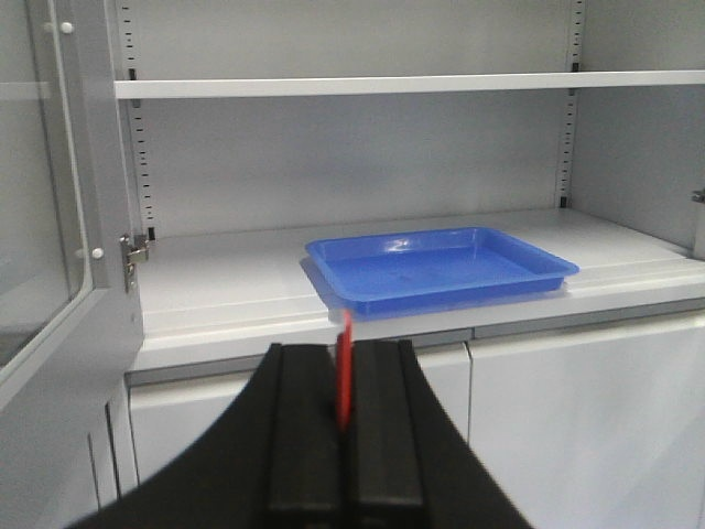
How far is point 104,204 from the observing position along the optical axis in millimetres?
507

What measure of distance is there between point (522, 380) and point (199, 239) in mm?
593

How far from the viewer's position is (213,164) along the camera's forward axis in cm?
99.6

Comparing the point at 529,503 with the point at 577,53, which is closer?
the point at 529,503

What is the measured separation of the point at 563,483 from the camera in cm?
78.4

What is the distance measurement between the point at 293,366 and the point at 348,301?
54.3 centimetres

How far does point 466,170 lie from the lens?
1.119 metres

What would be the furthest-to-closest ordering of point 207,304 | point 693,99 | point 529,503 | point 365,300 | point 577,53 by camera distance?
point 577,53 > point 693,99 > point 529,503 > point 207,304 > point 365,300

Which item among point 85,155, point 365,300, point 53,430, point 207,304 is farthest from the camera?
point 207,304

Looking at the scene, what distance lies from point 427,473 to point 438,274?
724mm

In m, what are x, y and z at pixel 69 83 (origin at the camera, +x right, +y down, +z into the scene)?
(-0.234, -0.137, 0.477)

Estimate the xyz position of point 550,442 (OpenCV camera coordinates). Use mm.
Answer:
(293, 279, 757)

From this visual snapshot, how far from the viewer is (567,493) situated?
792 mm

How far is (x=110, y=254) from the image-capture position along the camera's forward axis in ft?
1.700

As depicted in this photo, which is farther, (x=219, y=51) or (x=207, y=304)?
(x=219, y=51)

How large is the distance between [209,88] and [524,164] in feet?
2.462

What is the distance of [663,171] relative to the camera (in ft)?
3.054

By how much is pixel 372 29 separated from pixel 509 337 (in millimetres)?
611

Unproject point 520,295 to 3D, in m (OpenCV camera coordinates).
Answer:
(0.235, 0.071, 0.706)

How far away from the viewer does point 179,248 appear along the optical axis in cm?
94.4

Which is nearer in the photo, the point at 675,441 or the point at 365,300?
the point at 365,300

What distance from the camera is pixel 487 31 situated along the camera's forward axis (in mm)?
1056

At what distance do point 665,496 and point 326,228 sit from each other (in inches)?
27.94
